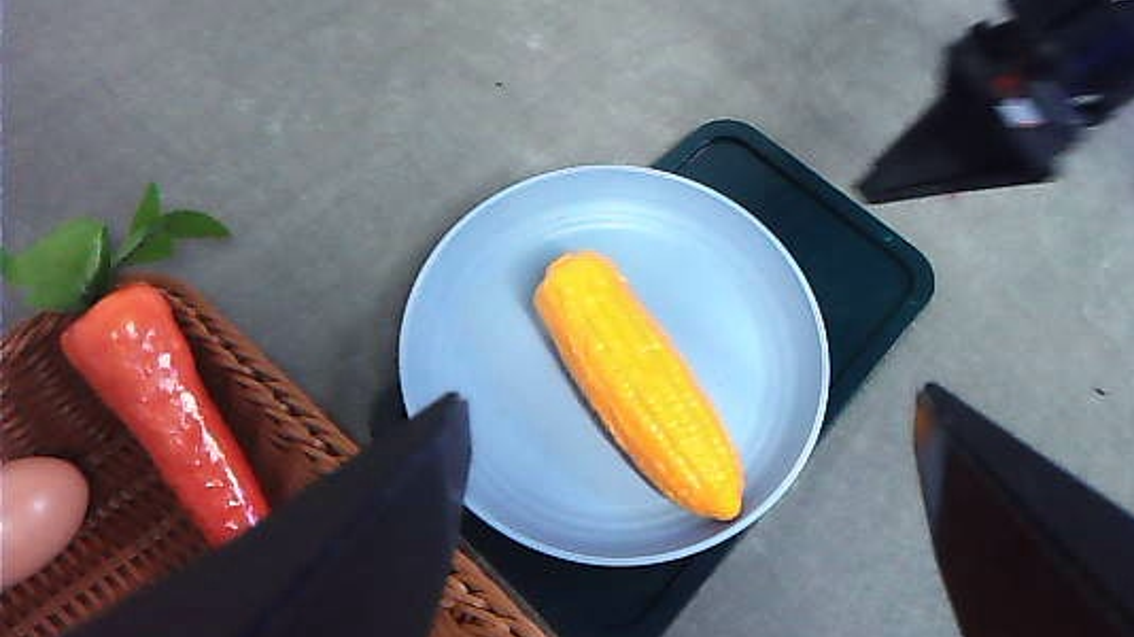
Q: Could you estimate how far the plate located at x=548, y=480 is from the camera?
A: 0.44 m
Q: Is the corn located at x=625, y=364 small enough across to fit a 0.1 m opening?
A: yep
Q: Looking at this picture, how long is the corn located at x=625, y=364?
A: 0.14 m
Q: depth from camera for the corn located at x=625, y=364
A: 0.44 m
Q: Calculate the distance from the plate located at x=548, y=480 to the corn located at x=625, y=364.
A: 0.06 m
